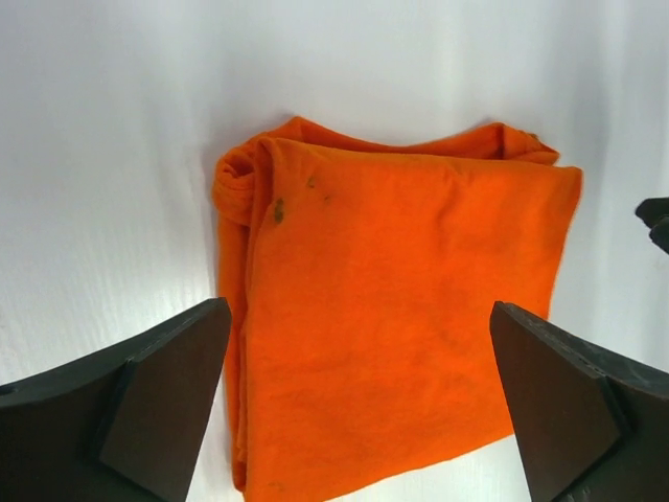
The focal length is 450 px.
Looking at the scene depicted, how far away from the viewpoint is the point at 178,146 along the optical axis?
0.215 metres

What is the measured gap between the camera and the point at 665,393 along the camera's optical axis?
0.066 m

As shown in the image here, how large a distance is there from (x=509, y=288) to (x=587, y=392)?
221 mm

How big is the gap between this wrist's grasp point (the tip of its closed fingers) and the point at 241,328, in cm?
9.7

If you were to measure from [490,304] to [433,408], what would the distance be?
0.076 metres

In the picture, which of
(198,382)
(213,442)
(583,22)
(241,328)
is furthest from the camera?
(583,22)

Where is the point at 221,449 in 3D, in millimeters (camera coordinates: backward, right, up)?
(-255, -63, -110)

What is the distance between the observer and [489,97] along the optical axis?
0.917ft

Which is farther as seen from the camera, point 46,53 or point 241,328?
point 241,328

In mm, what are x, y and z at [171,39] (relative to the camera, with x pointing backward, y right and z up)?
(-204, -72, 94)

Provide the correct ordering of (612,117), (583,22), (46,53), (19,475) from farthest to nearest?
(612,117) → (583,22) → (46,53) → (19,475)

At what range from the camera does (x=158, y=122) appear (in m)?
0.209

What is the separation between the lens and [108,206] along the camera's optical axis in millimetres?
208

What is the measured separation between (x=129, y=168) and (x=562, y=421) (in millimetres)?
197

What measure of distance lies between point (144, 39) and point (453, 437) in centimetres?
28.1

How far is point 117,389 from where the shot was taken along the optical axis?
0.278ft

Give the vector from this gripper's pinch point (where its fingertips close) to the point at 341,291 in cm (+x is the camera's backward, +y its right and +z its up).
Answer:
(-9.0, -0.4, -0.3)

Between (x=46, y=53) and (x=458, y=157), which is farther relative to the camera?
(x=458, y=157)

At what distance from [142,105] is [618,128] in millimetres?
333

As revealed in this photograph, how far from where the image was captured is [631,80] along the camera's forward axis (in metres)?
0.331

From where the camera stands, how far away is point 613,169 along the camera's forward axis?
342mm

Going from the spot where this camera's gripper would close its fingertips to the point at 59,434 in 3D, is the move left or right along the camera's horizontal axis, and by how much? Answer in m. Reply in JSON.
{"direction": "left", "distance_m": 0.048}

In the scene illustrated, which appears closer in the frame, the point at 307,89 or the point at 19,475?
the point at 19,475

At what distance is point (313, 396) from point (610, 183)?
285mm

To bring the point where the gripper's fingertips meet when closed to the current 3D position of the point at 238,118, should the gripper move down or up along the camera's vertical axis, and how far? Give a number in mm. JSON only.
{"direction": "up", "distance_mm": 83}

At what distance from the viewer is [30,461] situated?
2.53 inches

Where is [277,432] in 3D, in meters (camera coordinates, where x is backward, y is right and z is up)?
(-0.238, -0.029, -0.095)
